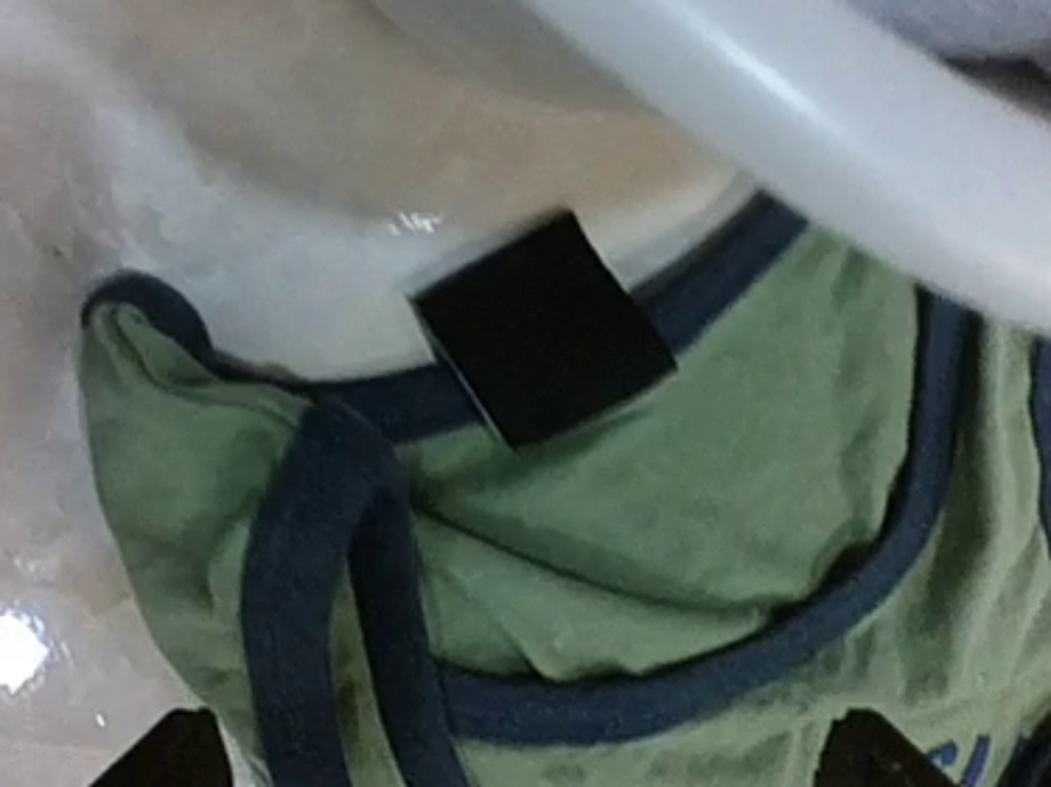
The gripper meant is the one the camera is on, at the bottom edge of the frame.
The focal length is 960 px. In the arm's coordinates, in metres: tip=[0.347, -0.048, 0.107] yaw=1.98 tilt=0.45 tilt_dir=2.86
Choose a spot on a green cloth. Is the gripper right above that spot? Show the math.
Green cloth: at (654, 536)
Where the gripper would land: (378, 501)
Gap right in the picture ≈ 0.067 m
Gap up in the picture ≈ -0.019 m
Picture right, in the arm's axes = (cos(yaw), sin(yaw)) = (cos(1.98), sin(1.98)) = (-0.398, 0.917)
Picture up, in the arm's axes = (-sin(yaw), cos(yaw)) = (-0.917, -0.398)
Move = gap right × picture right + gap up × picture up = 0.067 × (-0.398, 0.917) + (-0.019) × (-0.917, -0.398) = (-0.009, 0.069) m
Target = tip + move = (0.347, -0.048) + (-0.009, 0.069) = (0.338, 0.021) m
Length of the move = √((-0.009)² + 0.069²) = 0.070 m
Lined up (within 0.02 m)? 0.070 ≥ 0.02, so no
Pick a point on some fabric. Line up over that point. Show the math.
Fabric: at (531, 684)
Where the gripper would land: (378, 501)
Gap right in the picture ≈ 0.035 m
Gap up in the picture ≈ -0.052 m
Picture right, in the arm's axes = (cos(yaw), sin(yaw)) = (cos(1.98), sin(1.98)) = (-0.398, 0.917)
Picture up, in the arm's axes = (-sin(yaw), cos(yaw)) = (-0.917, -0.398)
Move = gap right × picture right + gap up × picture up = 0.035 × (-0.398, 0.917) + (-0.052) × (-0.917, -0.398) = (0.034, 0.053) m
Target = tip + move = (0.347, -0.048) + (0.034, 0.053) = (0.381, 0.005) m
Length of the move = √(0.034² + 0.053²) = 0.063 m
Lined up before the move (within 0.02 m)? 0.063 ≥ 0.02, so no
